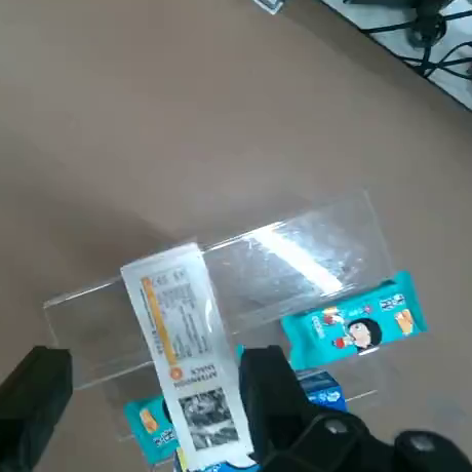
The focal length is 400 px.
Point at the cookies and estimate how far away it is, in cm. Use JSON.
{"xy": [183, 364], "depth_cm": 17.1}
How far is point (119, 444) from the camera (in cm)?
48.5
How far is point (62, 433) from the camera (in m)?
0.49
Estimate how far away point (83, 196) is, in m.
0.48
